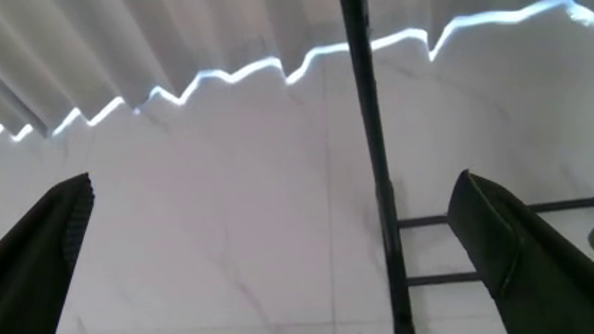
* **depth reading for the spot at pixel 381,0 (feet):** 4.6
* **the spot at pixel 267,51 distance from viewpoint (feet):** 5.0
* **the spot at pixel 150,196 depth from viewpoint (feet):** 4.4
